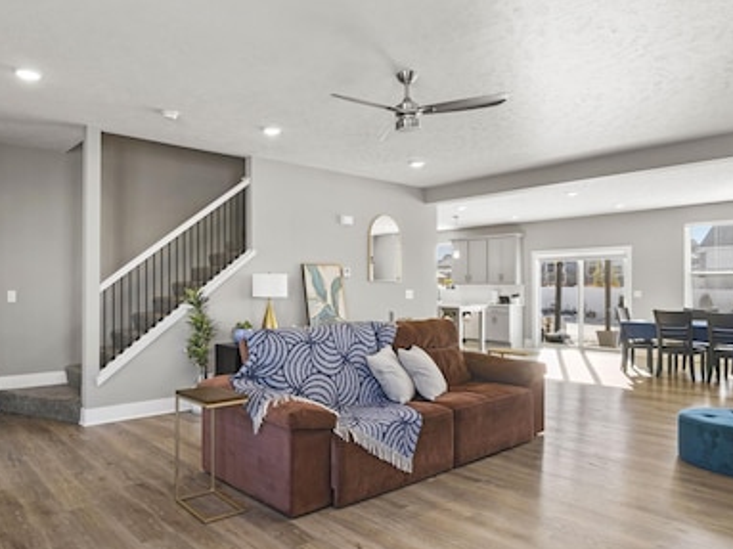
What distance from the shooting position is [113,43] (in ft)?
11.4

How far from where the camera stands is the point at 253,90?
4.41 m

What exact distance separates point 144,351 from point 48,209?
2.19 metres

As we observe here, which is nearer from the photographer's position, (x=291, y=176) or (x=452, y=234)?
(x=291, y=176)

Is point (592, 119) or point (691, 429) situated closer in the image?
point (691, 429)

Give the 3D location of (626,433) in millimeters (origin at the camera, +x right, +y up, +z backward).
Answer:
(2338, -1458, -5168)

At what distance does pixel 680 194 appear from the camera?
9.55 m

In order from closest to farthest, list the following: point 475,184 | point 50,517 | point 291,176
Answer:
point 50,517 < point 291,176 < point 475,184

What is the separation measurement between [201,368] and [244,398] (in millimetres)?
2876

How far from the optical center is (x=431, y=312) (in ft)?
28.8

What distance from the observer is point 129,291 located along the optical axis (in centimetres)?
600

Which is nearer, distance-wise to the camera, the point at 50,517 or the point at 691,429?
the point at 50,517

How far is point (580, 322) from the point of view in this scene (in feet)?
41.0

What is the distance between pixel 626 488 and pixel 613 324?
9056 mm

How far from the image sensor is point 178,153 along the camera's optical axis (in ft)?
21.8

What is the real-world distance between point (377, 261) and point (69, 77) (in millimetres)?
5093

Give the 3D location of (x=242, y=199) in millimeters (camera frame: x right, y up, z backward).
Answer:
(-1551, 908, -6611)

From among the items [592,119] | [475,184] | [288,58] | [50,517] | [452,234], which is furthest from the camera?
[452,234]

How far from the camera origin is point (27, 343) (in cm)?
584

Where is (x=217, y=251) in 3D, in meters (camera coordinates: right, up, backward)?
(-1.89, 0.28, -6.68)

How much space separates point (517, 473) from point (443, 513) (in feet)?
3.25

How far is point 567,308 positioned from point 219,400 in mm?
11053

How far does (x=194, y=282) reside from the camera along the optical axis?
6405 millimetres
